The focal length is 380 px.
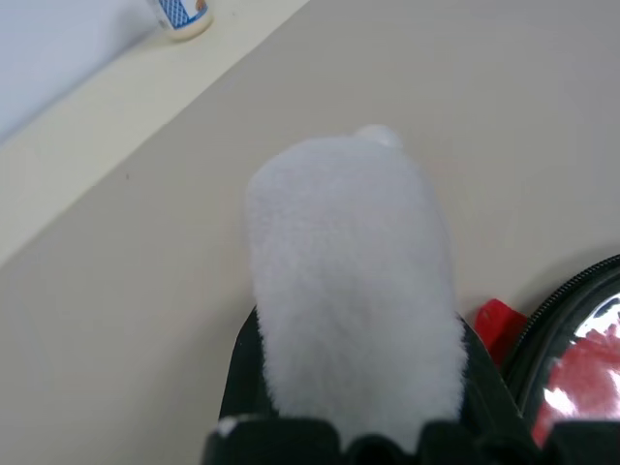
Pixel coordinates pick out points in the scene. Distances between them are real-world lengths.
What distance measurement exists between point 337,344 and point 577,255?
157 mm

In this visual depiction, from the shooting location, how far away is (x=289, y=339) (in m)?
0.064

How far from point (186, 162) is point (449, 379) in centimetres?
26.7

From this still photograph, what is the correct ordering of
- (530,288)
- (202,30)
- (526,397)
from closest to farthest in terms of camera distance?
(526,397)
(530,288)
(202,30)

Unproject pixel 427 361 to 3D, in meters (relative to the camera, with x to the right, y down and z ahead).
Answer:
(0.020, 0.022, 0.064)

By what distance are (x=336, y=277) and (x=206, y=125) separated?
0.280 meters

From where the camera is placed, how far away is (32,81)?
40.5 centimetres

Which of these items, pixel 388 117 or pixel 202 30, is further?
pixel 202 30

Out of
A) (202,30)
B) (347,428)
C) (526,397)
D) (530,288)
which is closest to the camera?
(347,428)

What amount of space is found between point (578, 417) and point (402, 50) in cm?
26.7

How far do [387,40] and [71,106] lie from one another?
340 millimetres

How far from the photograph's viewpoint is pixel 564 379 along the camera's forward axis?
0.438 ft

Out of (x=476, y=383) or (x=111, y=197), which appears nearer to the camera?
(x=476, y=383)

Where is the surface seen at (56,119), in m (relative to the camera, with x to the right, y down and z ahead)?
(-0.271, -0.123, 0.404)

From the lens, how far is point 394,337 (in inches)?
2.50

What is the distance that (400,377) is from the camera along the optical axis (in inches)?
2.48

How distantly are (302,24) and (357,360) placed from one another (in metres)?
0.384

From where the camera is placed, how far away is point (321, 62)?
12.61 inches

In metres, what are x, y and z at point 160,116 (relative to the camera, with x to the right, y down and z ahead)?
(-0.135, -0.106, 0.342)

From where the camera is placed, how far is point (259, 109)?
0.304 metres

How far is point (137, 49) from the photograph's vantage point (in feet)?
1.477

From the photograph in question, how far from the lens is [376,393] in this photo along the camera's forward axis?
63 mm

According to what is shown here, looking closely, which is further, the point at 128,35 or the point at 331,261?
the point at 128,35
